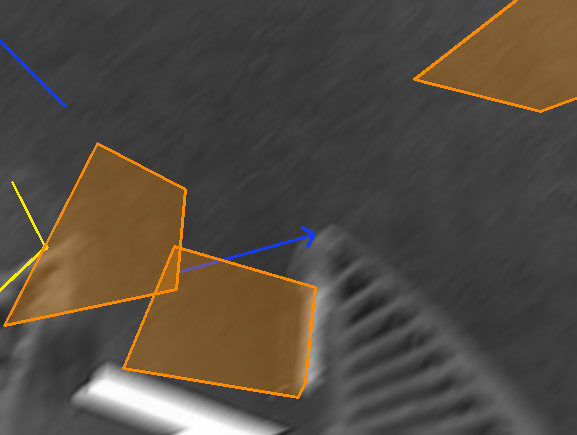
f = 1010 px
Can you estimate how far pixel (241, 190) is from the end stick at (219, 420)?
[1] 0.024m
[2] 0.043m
[2] 0.043m
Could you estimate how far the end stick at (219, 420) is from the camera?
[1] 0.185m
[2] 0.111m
[1] 0.185m
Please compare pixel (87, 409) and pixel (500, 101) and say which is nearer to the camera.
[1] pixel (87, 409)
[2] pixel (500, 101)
[1] pixel (87, 409)
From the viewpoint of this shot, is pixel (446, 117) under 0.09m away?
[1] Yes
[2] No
[2] No
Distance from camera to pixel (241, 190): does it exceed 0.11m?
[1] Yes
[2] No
[1] Yes
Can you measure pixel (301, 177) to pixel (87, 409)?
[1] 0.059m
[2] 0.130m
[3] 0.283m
[1] 0.059m
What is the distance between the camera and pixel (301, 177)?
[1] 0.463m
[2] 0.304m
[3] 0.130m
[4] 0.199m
[4] 0.199m
